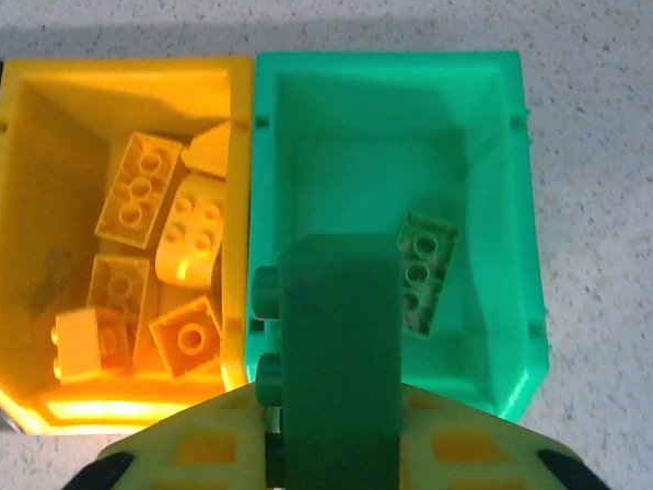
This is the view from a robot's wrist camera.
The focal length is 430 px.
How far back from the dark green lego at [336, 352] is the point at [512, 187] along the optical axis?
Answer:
114 millimetres more distance.
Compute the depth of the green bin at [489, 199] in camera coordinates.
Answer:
The camera is 204 millimetres from the green bin at [489, 199].
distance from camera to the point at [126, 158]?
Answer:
The depth is 248 millimetres.
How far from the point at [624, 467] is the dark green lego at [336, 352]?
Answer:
Roughly 252 millimetres.
